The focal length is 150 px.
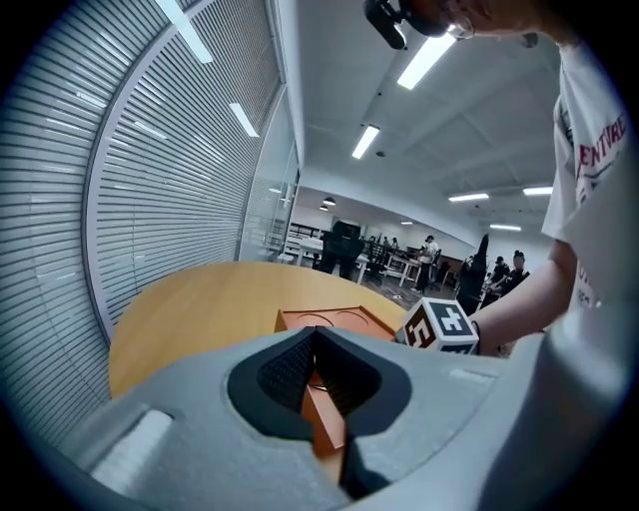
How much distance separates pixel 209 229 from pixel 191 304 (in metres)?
0.62

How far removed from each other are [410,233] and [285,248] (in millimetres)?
4400

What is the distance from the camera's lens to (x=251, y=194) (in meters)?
1.23

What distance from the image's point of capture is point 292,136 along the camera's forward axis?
75.96 inches

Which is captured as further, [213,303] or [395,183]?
[395,183]

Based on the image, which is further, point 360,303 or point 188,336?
point 360,303

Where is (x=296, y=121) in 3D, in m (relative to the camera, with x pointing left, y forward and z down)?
(0.328, 1.803, -1.981)

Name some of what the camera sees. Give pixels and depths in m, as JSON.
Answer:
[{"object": "box", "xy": [329, 321], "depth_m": 0.322}]

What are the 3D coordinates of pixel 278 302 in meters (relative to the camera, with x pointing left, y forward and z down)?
(0.138, 0.495, 0.170)

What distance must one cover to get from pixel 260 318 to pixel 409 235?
577.4 cm

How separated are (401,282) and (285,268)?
161.50 inches

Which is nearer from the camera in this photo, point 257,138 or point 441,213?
point 257,138

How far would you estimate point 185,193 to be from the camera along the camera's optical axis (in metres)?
0.52

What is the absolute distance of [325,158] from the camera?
13.129ft

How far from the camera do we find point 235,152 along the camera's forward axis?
0.80 meters

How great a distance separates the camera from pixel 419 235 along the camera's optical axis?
486.5 cm

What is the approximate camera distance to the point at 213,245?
2.838 ft

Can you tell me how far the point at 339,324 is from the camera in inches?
12.44
